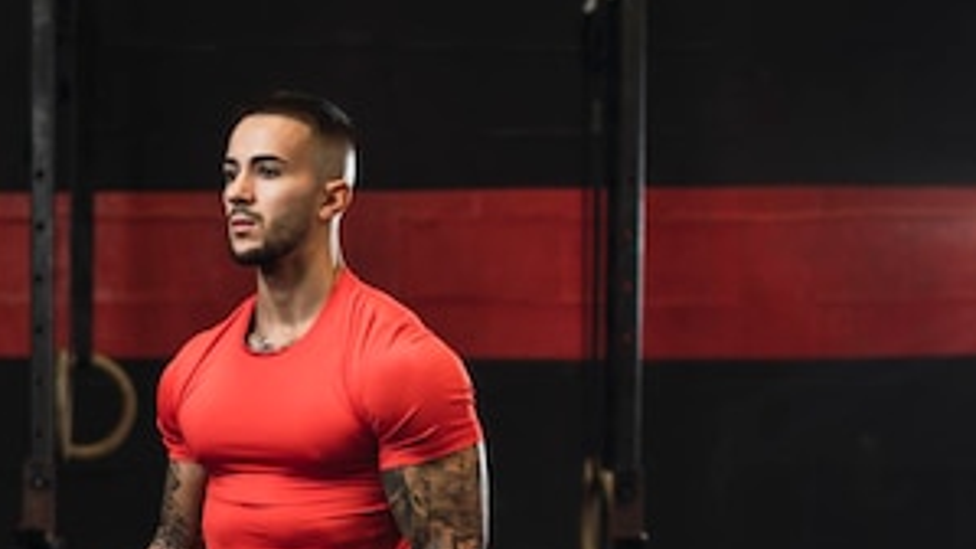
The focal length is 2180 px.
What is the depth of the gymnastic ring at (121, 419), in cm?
380.7
